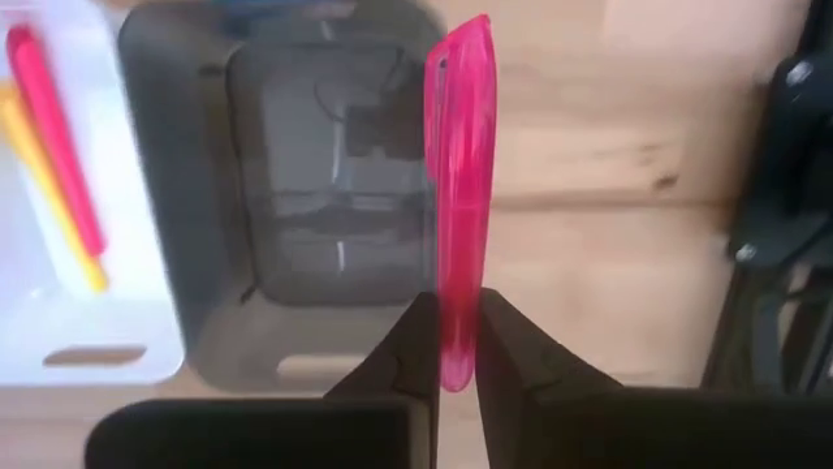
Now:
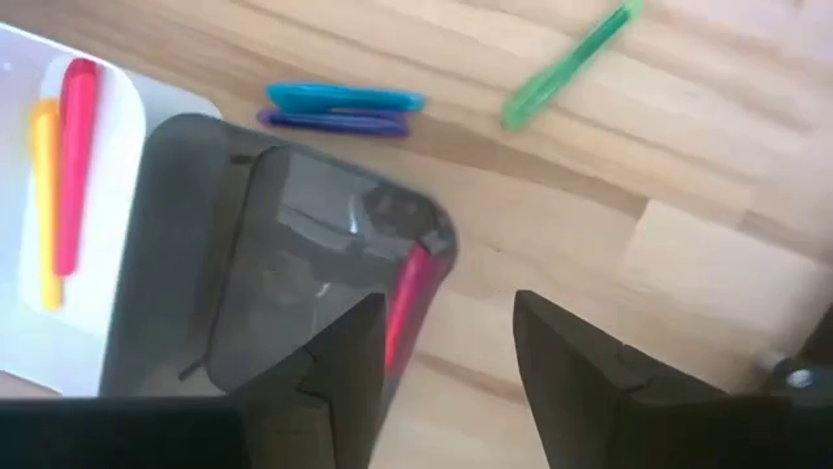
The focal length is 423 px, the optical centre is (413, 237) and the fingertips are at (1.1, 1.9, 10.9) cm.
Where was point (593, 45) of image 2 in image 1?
out of view
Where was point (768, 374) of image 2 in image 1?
[768, 85]
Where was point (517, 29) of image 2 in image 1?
out of view
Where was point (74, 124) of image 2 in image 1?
[38, 96]
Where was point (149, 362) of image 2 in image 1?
[210, 297]
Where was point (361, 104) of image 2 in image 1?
out of view
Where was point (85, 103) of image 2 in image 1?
[39, 71]
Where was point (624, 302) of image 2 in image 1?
[619, 76]
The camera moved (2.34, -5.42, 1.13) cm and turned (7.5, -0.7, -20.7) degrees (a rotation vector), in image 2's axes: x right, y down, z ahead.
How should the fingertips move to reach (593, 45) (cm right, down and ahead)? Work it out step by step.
Match in image 1: out of view, so can't triangulate
Depth by eye ≈ 22.6 cm
Right of the camera ≈ 9.7 cm
Down from the camera ≈ -10.4 cm
Offset = (right, down, depth) − fingertips = (9.7, -10.4, 22.6) − (1.1, 1.9, 10.9) = (8.6, -12.3, 11.7) cm
Between the fingers? no
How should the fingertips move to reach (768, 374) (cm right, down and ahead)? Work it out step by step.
Match in image 1: (768, 85)
Lens distortion: small
With the camera's turn undone = (768, 85) rotated by (-7.5, 0.7, 20.7) degrees = (791, 276)
Disparity in y = 276 − 374 = -98 px
Pixels from centre = 276 − 237 = 39 px
Depth = (focal length × move down − pixels from centre × move ahead) / disparity = (423 × (-5.42) − 39 × 1.13) / (-98) = (-2292.66 − 44.07) / (-98) = -2336.73 / (-98) = 23.8 cm
Right of the camera ≈ 20.3 cm
Down from the camera ≈ 7.8 cm
Offset = (right, down, depth) − fingertips = (20.3, 7.8, 23.8) − (1.1, 1.9, 10.9) = (19.2, 5.9, 12.9) cm
Between the fingers? no
